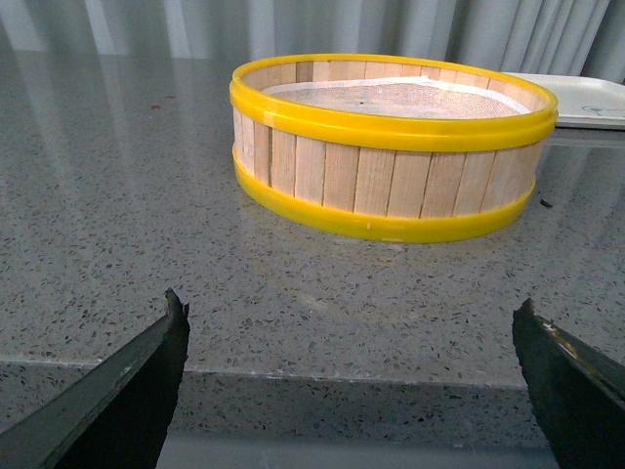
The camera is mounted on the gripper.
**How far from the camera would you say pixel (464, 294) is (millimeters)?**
180 millimeters

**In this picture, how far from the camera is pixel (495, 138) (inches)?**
7.4 inches

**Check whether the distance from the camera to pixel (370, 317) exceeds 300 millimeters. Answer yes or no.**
no

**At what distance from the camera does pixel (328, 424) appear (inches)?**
5.9 inches

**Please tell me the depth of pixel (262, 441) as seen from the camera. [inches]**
6.1 inches

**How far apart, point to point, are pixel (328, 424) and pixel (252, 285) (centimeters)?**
6.7 centimeters

